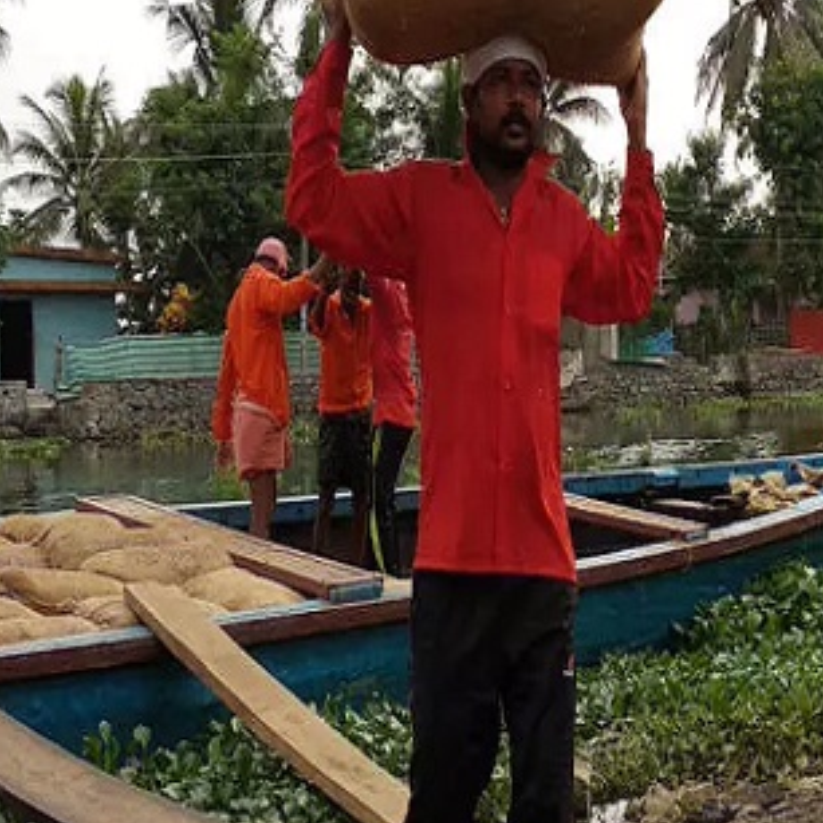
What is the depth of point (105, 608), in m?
5.855
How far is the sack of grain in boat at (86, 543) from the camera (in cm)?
680.5
